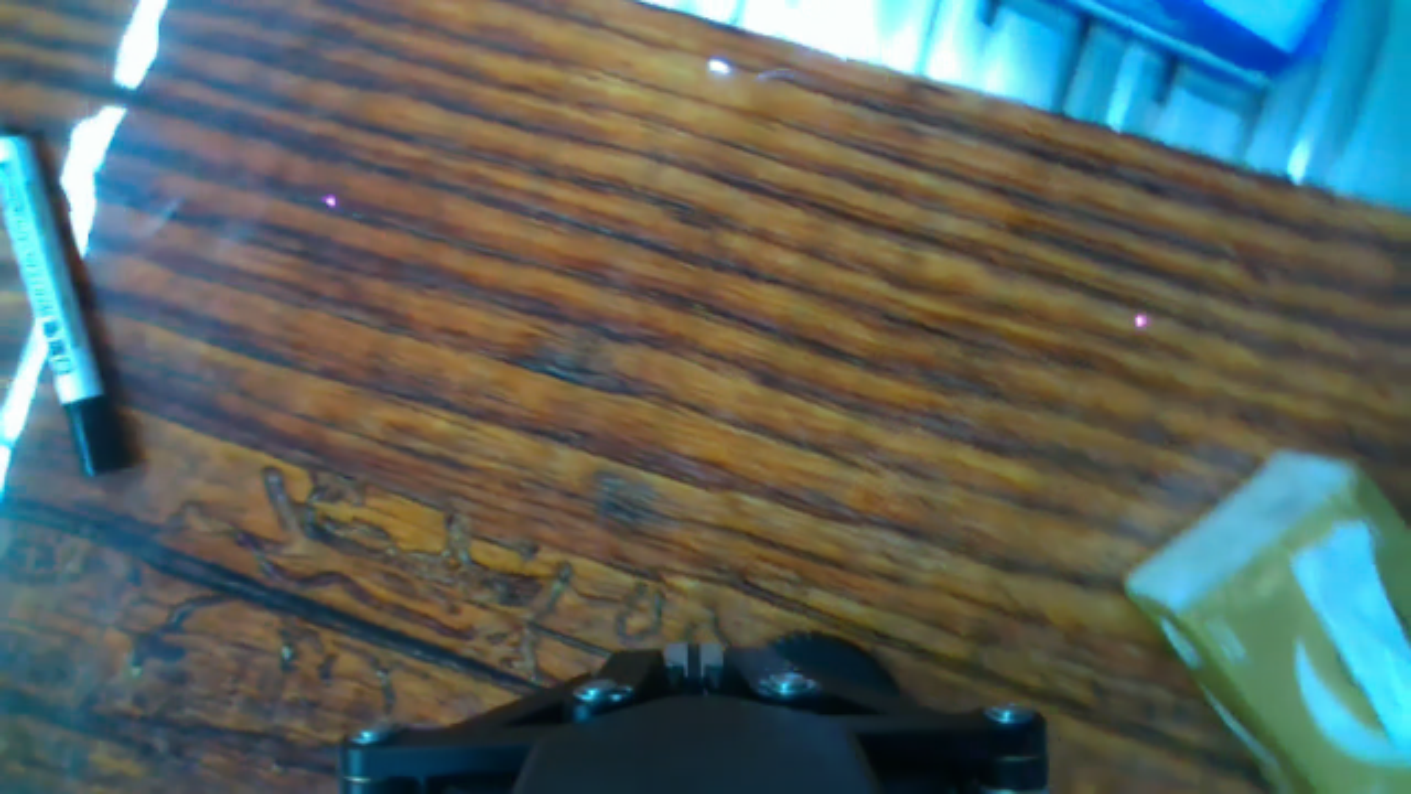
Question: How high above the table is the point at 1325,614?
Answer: 2.4 inches

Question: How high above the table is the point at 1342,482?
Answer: 2.2 inches

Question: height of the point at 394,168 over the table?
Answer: 0.0 inches

